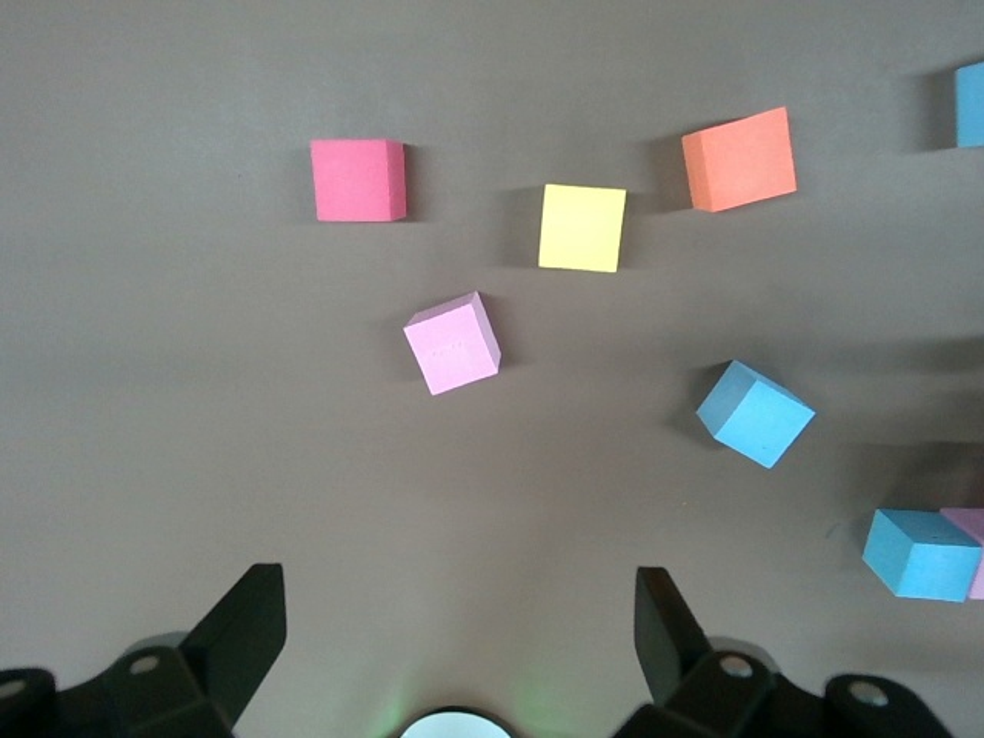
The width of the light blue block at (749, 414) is 79 mm.
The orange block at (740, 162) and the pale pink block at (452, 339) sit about 255 mm from each other.
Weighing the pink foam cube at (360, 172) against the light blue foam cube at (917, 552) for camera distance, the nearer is the pink foam cube.
